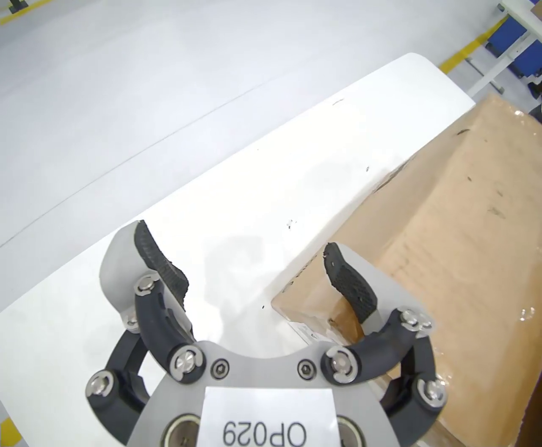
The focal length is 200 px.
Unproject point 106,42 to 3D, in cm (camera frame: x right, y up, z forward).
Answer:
(-98.5, 116.5, 114.4)

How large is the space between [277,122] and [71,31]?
4.943 feet

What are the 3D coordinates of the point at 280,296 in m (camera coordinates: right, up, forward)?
(0.021, -0.079, 0.235)

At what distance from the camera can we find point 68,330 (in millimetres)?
203

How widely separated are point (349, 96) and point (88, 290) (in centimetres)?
50.2

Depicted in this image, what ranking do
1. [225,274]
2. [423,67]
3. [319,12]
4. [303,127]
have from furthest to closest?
[319,12] → [423,67] → [303,127] → [225,274]

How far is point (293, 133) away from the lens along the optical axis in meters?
0.32

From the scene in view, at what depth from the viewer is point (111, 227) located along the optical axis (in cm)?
86.0

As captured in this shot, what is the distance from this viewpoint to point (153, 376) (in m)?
0.20

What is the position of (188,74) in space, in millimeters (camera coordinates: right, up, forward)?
(-445, 922, 1166)

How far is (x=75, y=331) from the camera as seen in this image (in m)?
0.20

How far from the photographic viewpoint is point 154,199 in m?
0.93

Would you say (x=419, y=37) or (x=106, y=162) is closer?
(x=106, y=162)

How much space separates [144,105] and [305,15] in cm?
153.8

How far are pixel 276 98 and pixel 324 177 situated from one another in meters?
1.16

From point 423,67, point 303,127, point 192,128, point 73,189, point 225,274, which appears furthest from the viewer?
point 192,128

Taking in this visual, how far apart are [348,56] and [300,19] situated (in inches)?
19.68

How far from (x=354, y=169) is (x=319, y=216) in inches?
4.21

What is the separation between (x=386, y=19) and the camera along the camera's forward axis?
1741 millimetres

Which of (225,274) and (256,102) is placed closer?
(225,274)

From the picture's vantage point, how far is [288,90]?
4.102ft

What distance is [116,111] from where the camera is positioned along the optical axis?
101.6 centimetres

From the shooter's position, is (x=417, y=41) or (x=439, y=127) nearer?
(x=439, y=127)
